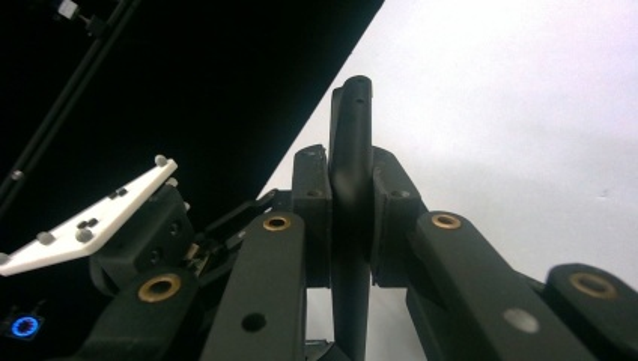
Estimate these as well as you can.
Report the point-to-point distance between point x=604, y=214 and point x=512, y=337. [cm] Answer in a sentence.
The vector from point x=604, y=214 to point x=512, y=337 has a length of 18.9 cm.
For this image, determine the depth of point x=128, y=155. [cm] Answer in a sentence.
Relative to the camera, point x=128, y=155 sits at a depth of 83.6 cm.
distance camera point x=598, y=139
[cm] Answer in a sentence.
Looking through the camera, point x=598, y=139 is about 20.1 cm away.
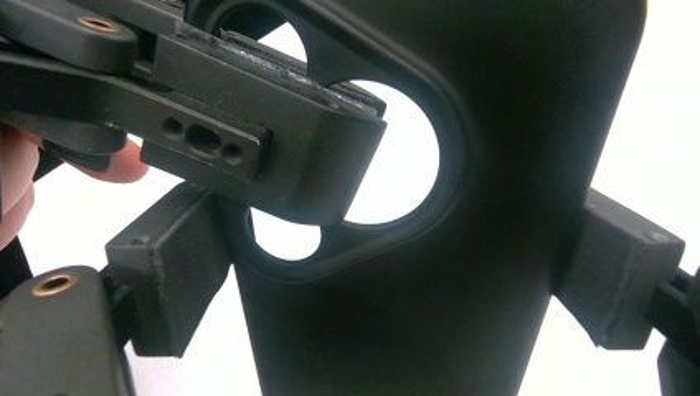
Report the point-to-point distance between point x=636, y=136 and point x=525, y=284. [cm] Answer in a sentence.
The vector from point x=636, y=136 to point x=525, y=284 has a length of 22.2 cm.
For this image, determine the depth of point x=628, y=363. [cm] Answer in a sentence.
Relative to the camera, point x=628, y=363 sits at a depth of 15.7 cm.
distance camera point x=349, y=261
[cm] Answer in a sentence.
Looking through the camera, point x=349, y=261 is about 8.2 cm away.
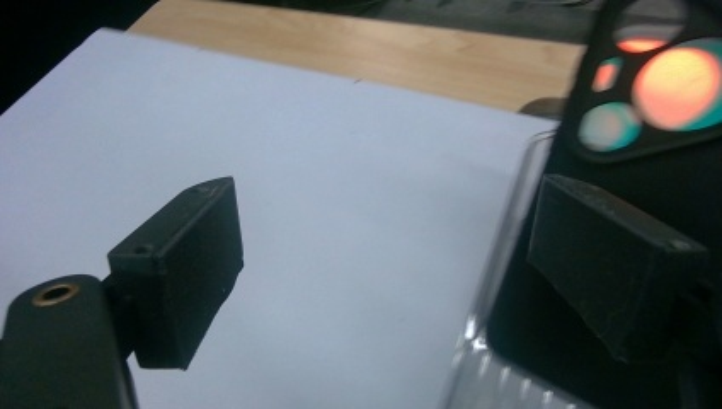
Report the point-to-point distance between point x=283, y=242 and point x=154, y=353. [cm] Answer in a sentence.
The vector from point x=283, y=242 to point x=154, y=353 has a length of 18.1 cm.
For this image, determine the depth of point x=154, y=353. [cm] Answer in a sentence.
Relative to the camera, point x=154, y=353 sits at a depth of 7.1 cm.
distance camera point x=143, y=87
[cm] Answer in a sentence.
Looking through the camera, point x=143, y=87 is about 39.0 cm away.
